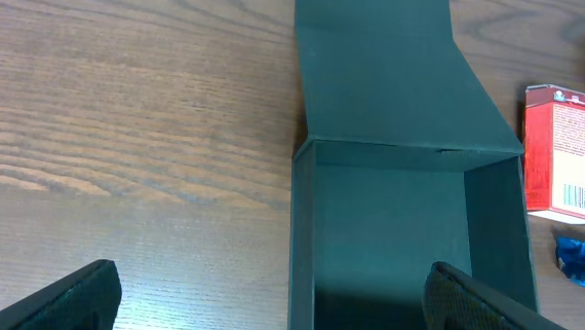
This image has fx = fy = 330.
> How much further along its pointing direction must the tool tip go to reach the level of the box at 408,194? Reply in plain English.
The approach depth from the fingertips to the box at 408,194 is about 23.9 cm.
> The box at 408,194, left or right of the fingertips, and how much? Reply in plain English.
Measured sideways from the fingers, the position of the box at 408,194 is 15.2 cm right.
